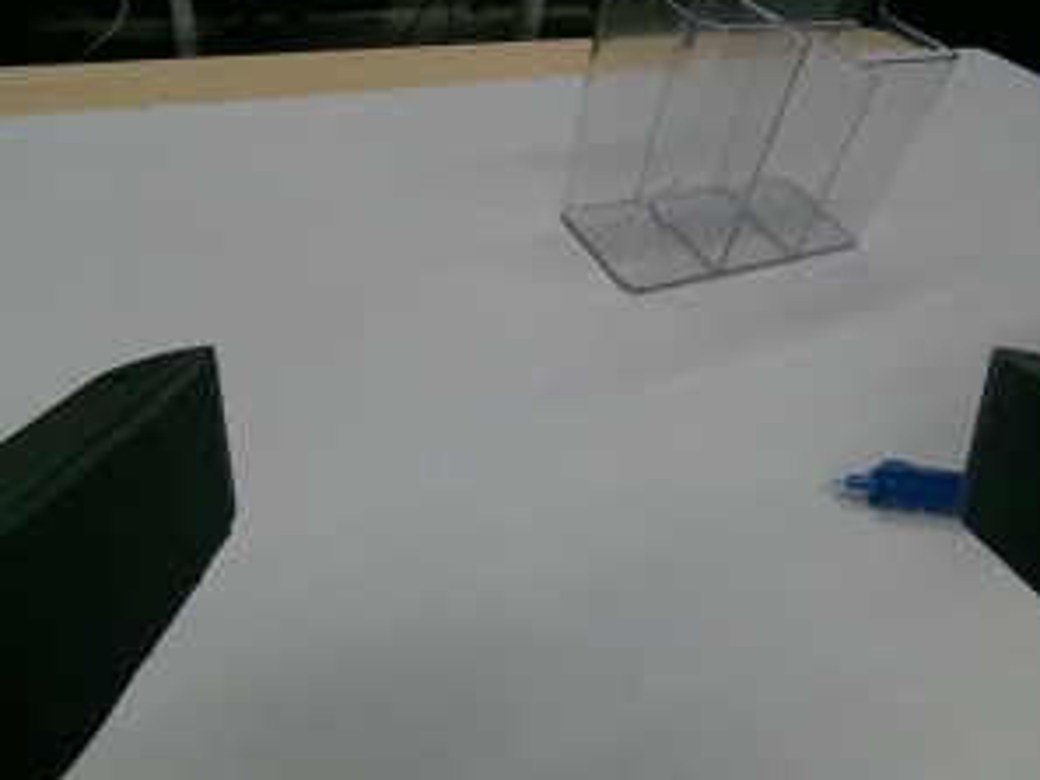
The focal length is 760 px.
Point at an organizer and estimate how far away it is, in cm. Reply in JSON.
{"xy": [747, 120], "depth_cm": 25.3}
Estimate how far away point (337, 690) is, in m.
0.167
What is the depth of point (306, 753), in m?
0.157
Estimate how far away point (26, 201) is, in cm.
27.6
